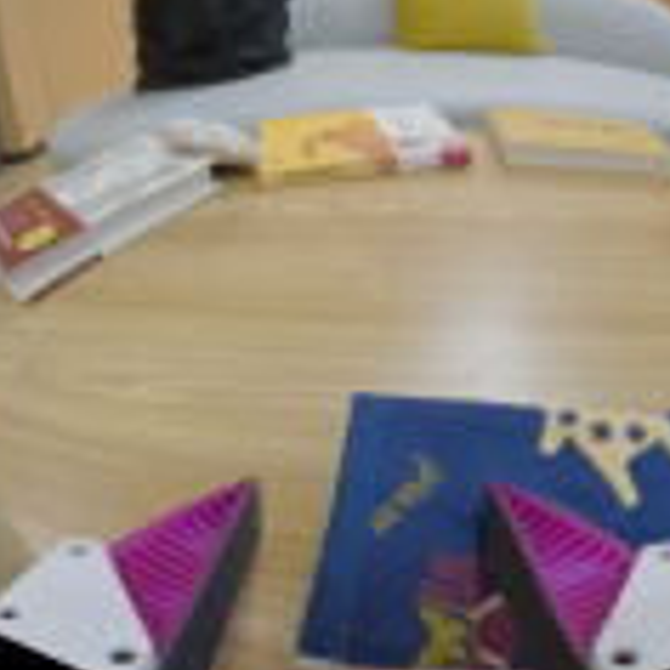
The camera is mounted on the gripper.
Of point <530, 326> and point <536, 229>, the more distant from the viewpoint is point <536, 229>.
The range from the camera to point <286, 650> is 16.0 centimeters.
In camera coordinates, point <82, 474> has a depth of 22.5 centimeters.
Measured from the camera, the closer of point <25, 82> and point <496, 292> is point <496, 292>.
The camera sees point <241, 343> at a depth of 28.9 centimeters.
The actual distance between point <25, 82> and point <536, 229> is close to 247.1 centimeters.
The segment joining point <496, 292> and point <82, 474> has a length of 26.7 centimeters.
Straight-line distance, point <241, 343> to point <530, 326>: 17.1 centimeters.
